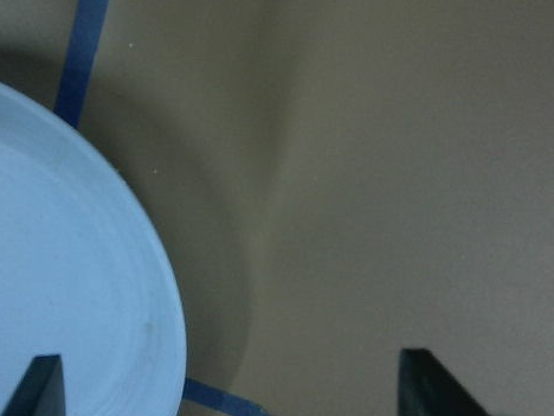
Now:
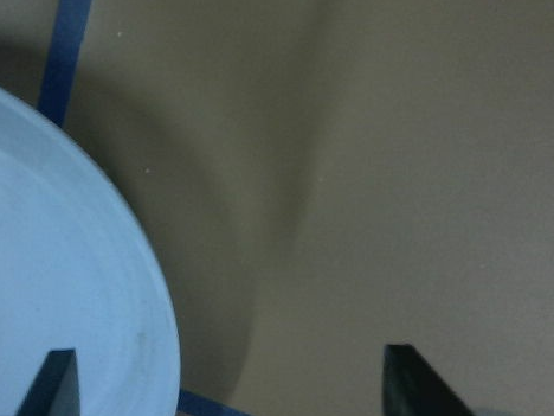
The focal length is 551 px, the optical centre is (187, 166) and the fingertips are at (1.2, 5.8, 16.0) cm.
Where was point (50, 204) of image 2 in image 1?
[65, 202]
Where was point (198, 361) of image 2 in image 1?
[201, 349]
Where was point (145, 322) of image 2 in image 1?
[152, 313]
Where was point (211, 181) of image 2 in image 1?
[214, 180]
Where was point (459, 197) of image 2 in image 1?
[441, 193]
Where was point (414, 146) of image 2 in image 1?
[397, 145]
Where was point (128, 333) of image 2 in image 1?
[136, 324]
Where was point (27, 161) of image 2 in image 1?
[45, 162]
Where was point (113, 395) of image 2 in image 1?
[120, 383]
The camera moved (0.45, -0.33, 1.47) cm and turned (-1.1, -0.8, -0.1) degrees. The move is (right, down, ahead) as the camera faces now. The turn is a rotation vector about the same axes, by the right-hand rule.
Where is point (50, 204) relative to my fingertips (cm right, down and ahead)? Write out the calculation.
In image 1: (65, 202)
Lens distortion: small
Without the rotation = (65, 202) rotated by (1.1, 0.8, 0.1) degrees = (73, 191)
Disparity in x = 73 - 50 = 23 px
Pixels from centre = 73 - 187 = -114 px
Depth = (focal length · move right - pixels from centre · move ahead) / disparity = (551 · 0.45 - (-114) · 1.47) / 23 = (247.95 - (-167.58)) / 23 = 415.53 / 23 = 18.1 cm
Right of the camera = (x - centre x) · depth / focal length = (50 - 187) · 18.1 / 551 = -4.5 cm
Down from the camera = (y - centre y) · depth / focal length = (204 - 166) · 18.1 / 551 = 1.2 cm
From the fingertips = (right, down, depth) - fingertips = (-4.5, 1.2, 18.1) - (1.2, 5.8, 16.0) = (-5.7, -4.6, 2.1) cm
Between the fingers? no
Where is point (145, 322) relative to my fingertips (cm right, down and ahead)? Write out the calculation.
In image 1: (152, 313)
Lens distortion: small
Without the rotation = (152, 313) rotated by (1.1, 0.8, 0.1) degrees = (160, 302)
Disparity in y = 302 - 322 = -20 px
Pixels from centre = 302 - 166 = 136 px
Depth = (focal length · move down - pixels from centre · move ahead) / disparity = (551 · (-0.33) - 136 · 1.47) / (-20) = (-181.83 - 199.92) / (-20) = -381.75 / (-20) = 19.1 cm
Right of the camera = (x - centre x) · depth / focal length = (145 - 187) · 19.1 / 551 = -1.5 cm
Down from the camera = (y - centre y) · depth / focal length = (322 - 166) · 19.1 / 551 = 5.4 cm
From the fingertips = (right, down, depth) - fingertips = (-1.5, 5.4, 19.1) - (1.2, 5.8, 16.0) = (-2.7, -0.4, 3.1) cm
Between the fingers? no
